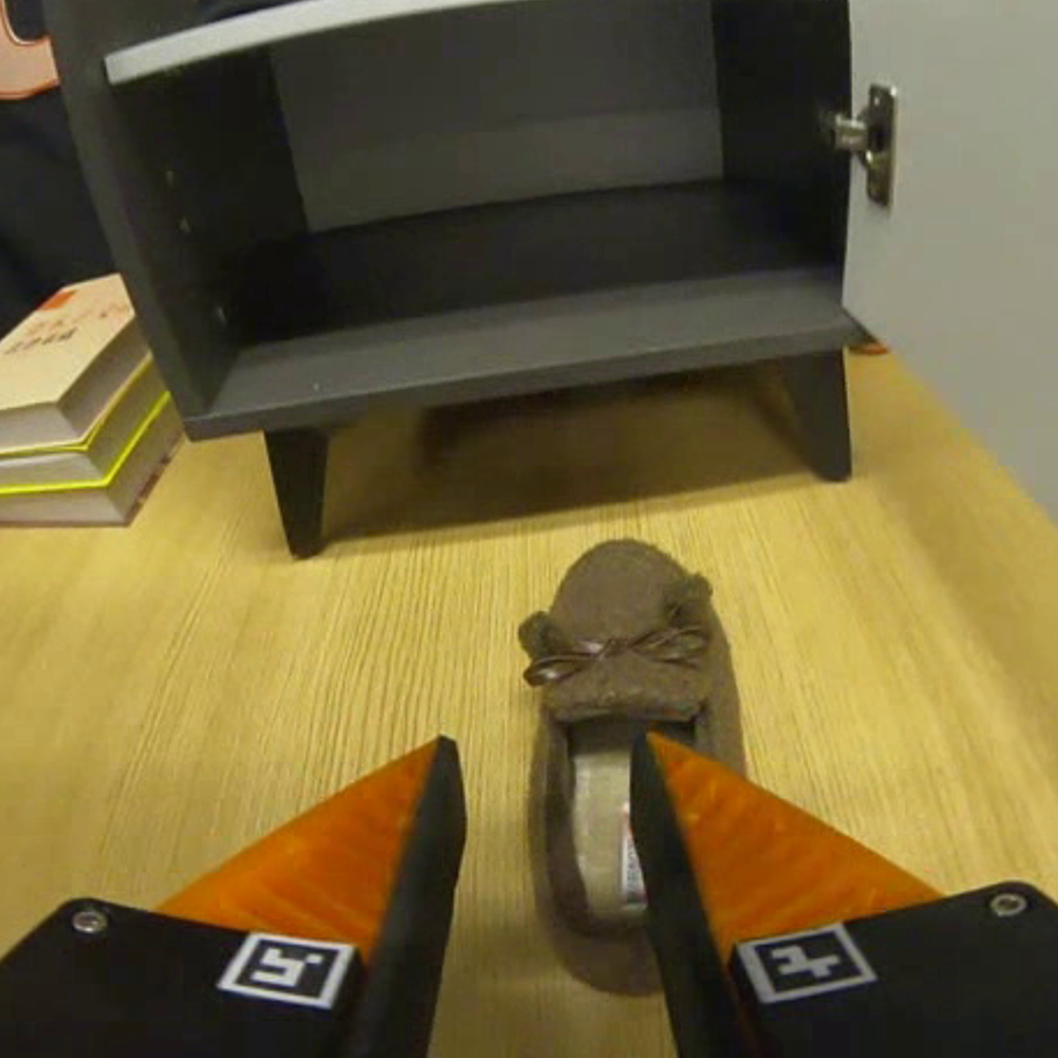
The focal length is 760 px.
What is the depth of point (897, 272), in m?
0.298
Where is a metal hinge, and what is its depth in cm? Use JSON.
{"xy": [860, 135], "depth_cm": 28.6}
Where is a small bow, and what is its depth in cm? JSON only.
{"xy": [674, 644], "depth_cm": 26.4}
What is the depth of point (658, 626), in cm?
27.0
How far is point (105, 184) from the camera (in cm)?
26.8
